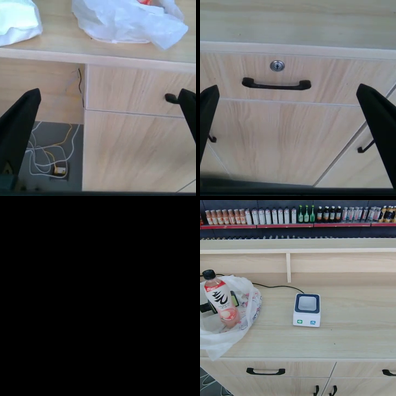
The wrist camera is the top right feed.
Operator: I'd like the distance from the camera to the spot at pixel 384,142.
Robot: 9.9 centimetres from the camera.
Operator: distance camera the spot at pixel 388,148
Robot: Approximately 9.5 centimetres.
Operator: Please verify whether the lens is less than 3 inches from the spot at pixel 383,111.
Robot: Nope
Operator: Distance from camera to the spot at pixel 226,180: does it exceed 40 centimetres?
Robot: Yep
